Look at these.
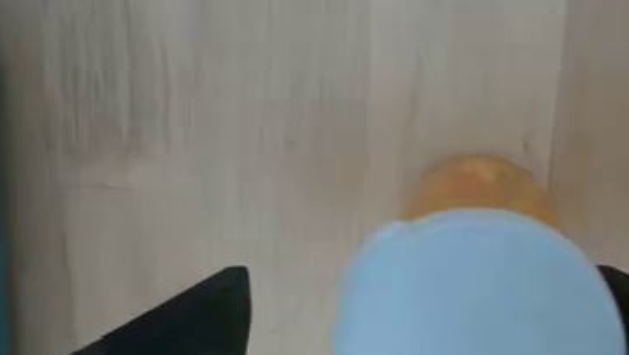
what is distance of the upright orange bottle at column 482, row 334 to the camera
Around 8.2 cm.
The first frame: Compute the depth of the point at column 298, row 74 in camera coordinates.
Around 15.0 cm.
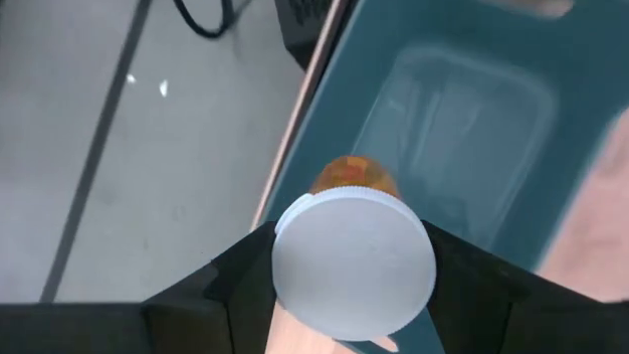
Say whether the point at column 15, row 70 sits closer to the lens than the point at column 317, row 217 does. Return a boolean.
False
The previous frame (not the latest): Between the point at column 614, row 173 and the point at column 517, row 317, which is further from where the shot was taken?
The point at column 614, row 173.
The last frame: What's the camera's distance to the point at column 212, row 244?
Around 117.9 cm.
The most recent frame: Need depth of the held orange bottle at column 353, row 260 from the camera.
Around 8.4 cm.
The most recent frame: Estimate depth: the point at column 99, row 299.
Around 131.5 cm.
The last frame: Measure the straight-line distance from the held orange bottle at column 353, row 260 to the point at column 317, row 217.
Around 1.5 cm.
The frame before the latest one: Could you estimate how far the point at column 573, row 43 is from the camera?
Around 12.9 cm.
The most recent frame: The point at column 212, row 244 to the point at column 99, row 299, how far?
Around 58.2 cm.
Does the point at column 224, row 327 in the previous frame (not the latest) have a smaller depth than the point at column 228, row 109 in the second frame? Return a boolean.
True
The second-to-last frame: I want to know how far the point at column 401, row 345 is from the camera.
Around 8.6 cm.
